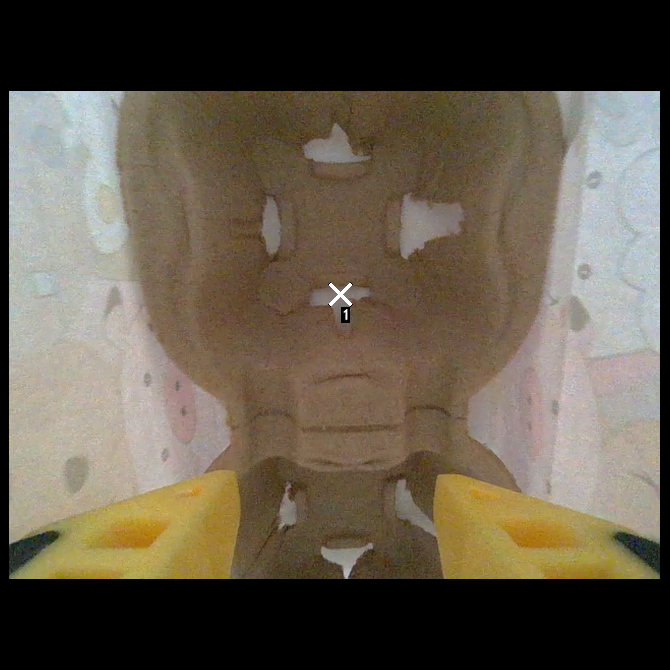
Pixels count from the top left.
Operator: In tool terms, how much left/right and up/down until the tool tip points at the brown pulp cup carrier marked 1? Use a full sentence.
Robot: Pointing the fingers straight at the brown pulp cup carrier marked 1 calls for a shift of 1 mm to the right and 26 mm up.
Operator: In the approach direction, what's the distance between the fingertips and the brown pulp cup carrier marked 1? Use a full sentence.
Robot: Looking down the gripper's axis, the fingertips are behind the brown pulp cup carrier marked 1 by 67 mm.
